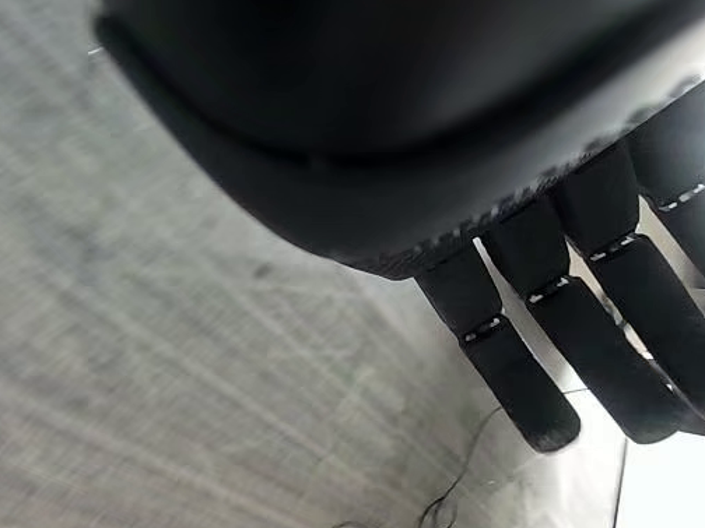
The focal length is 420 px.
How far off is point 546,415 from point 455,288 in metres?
0.044

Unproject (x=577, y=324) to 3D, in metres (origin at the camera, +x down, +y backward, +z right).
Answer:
(0.019, -0.125, 0.069)

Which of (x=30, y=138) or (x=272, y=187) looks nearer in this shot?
(x=272, y=187)

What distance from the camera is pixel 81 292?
0.146 m

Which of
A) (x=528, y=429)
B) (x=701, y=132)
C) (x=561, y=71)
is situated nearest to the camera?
(x=561, y=71)

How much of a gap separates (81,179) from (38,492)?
0.347ft

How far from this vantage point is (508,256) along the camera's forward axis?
4.57 inches

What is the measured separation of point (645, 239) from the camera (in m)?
0.112

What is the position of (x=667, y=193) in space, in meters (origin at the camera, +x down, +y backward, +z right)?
(-0.017, -0.098, 0.076)

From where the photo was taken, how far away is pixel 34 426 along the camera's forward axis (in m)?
0.142

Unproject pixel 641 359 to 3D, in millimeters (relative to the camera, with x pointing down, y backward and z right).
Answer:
(28, -119, 85)

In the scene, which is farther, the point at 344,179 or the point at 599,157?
the point at 599,157

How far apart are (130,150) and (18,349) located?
0.238 ft

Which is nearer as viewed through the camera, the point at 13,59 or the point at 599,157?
the point at 599,157

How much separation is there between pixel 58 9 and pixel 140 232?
69 millimetres

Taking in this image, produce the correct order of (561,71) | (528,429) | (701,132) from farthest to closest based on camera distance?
(528,429)
(701,132)
(561,71)

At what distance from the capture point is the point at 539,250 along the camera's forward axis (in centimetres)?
11.5

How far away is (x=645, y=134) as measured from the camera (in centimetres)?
8.2

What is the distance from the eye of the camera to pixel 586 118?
4.5cm

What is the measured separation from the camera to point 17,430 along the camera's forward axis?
139 millimetres

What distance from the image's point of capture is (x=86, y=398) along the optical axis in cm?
15.2

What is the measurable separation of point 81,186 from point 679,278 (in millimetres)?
178

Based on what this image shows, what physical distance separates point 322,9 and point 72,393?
0.157 metres
